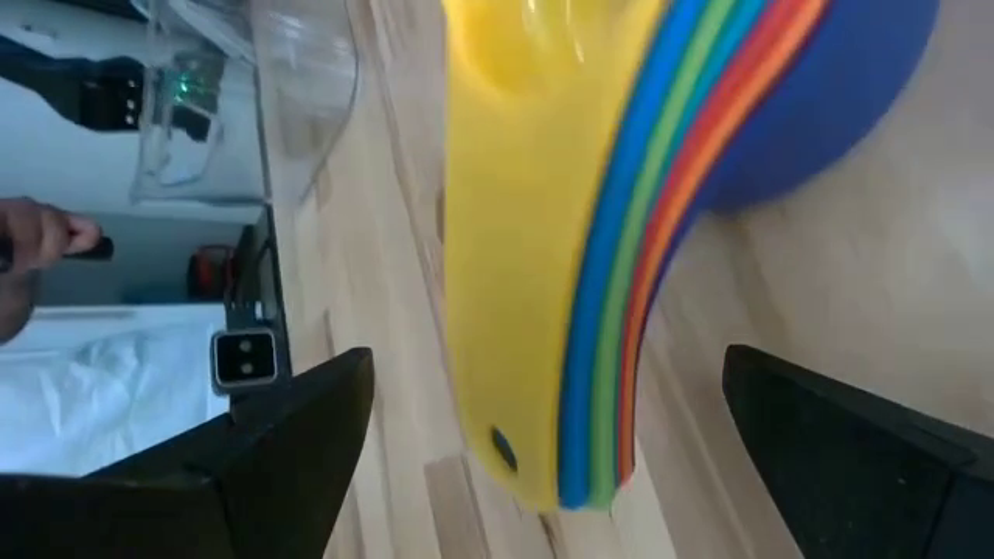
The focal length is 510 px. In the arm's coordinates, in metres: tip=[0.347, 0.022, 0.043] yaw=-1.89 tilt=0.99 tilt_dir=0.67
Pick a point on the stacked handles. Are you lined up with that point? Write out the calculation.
Stacked handles: pixel (590, 295)
Where the gripper would land if it went straight down: (553, 367)
Gap right in the picture: about 0.028 m
Gap up in the picture: about 0.012 m
Picture right, in the arm's axes = (cos(yaw), sin(yaw)) = (cos(-1.89), sin(-1.89)) = (-0.314, -0.949)
Picture up, in the arm's axes = (-sin(yaw), cos(yaw)) = (0.949, -0.314)
Move = gap right * picture right + gap up * picture up = 0.028 * (-0.314, -0.949) + 0.012 * (0.949, -0.314) = (0.003, -0.030) m
New position = tip + move = (0.347, 0.022) + (0.003, -0.030) = (0.350, -0.008) m
Length of the move = sqrt(0.003^2 + (-0.030)^2) = 0.030 m
Lined up (within 0.02 m)? 0.030 >= 0.02, so no
